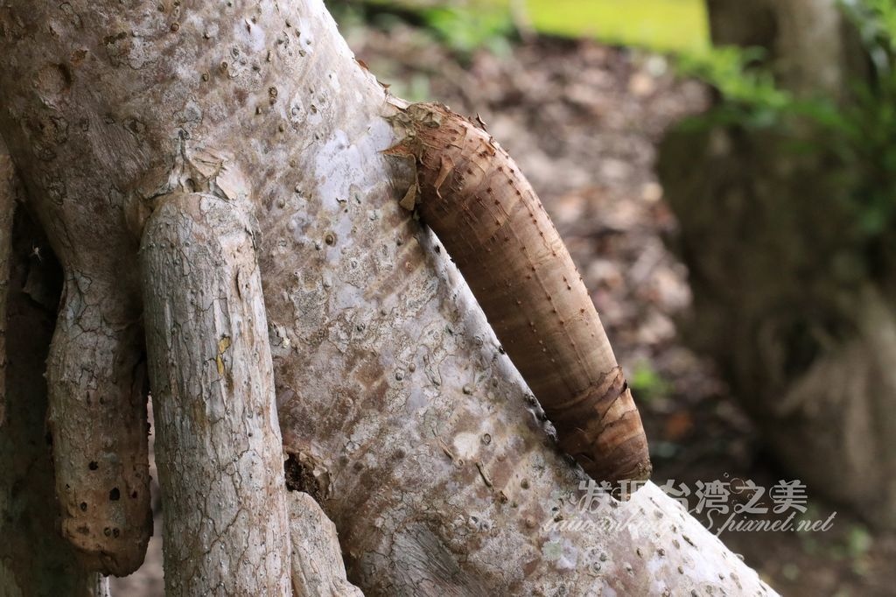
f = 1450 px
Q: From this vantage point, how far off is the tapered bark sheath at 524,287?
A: ~29.0 inches.
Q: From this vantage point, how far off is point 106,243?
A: ~28.2 inches.
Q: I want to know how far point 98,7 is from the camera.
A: ~26.6 inches.
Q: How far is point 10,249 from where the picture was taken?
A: ~29.5 inches.
